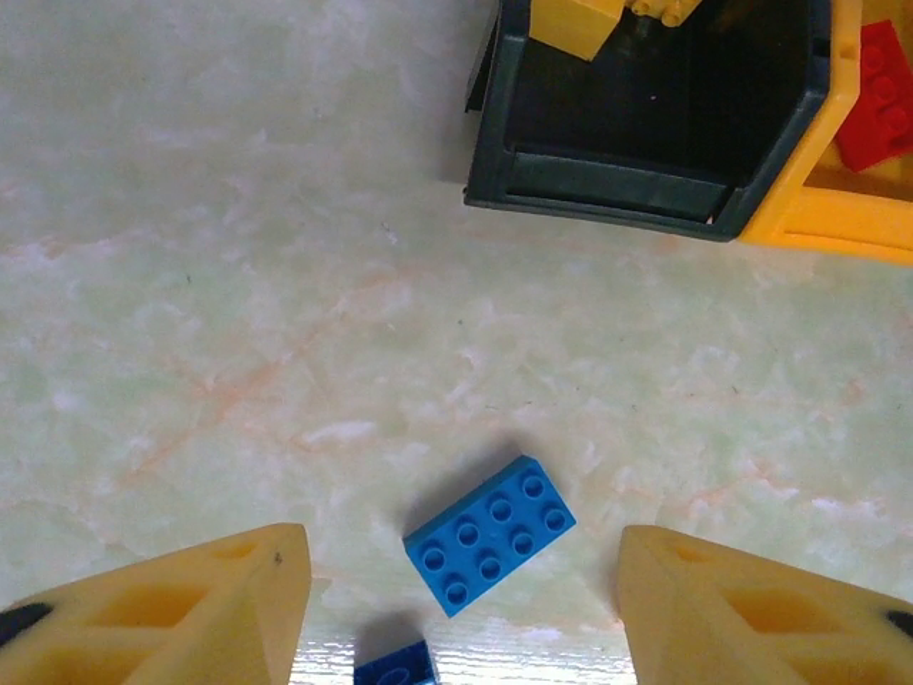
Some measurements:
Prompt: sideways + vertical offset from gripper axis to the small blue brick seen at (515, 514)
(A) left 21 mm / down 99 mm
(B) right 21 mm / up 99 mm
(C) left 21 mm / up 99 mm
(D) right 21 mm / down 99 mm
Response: D

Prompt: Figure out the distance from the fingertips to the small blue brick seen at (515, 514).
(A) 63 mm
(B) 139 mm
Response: B

